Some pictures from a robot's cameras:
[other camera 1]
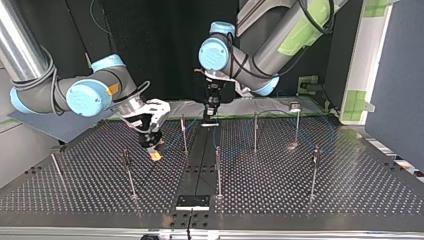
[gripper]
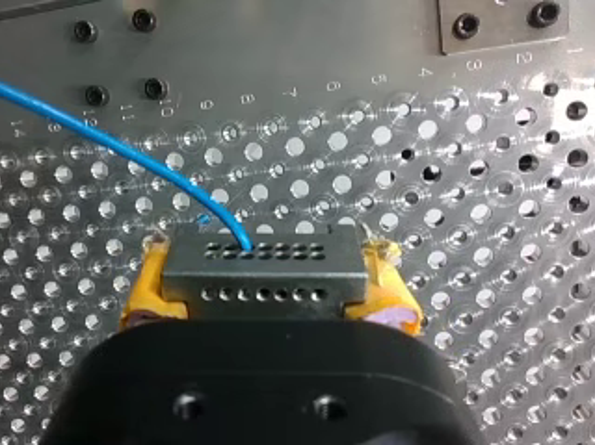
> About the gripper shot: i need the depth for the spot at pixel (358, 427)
~2.8 in
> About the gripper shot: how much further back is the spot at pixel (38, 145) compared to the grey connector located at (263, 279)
~6.6 in
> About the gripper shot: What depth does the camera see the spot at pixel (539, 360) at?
~10.9 in
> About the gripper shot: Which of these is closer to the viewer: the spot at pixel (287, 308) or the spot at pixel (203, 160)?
the spot at pixel (287, 308)
